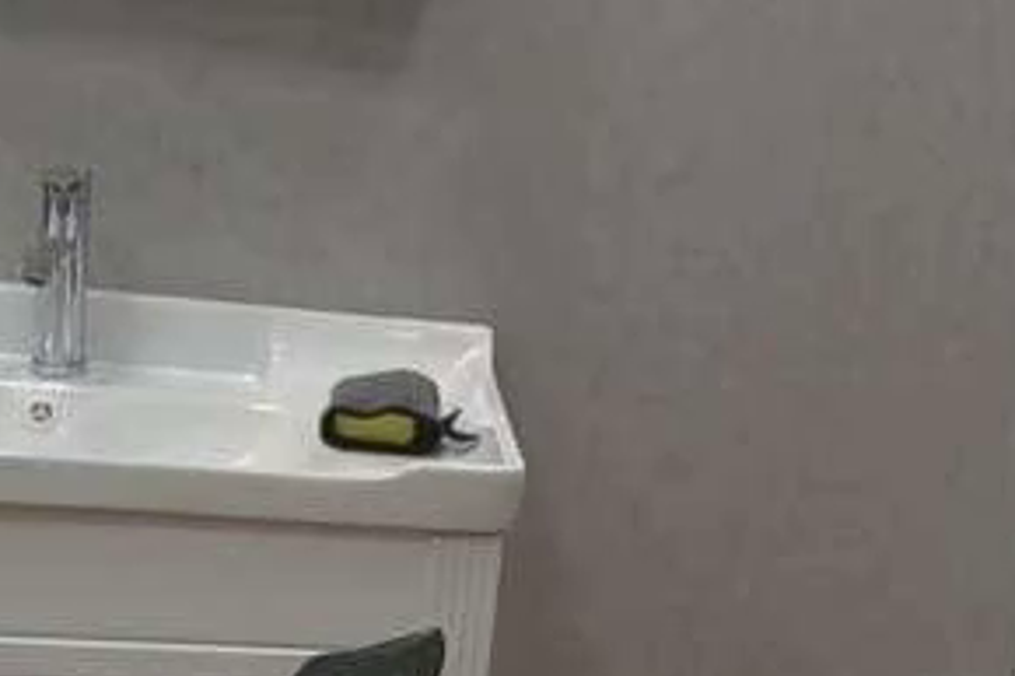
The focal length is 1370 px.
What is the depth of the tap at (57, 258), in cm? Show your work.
Physical size ≈ 19.4 cm
Edges: (57, 169), (57, 376)
Size in pixels = 376 − 169 = 207 px
Depth = focal length × physical size ÷ size in pixels = 1370 × 19.4 ÷ 207 = 128.4 cm
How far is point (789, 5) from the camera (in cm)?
145.6
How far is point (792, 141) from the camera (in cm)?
148.2
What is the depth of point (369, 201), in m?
1.392
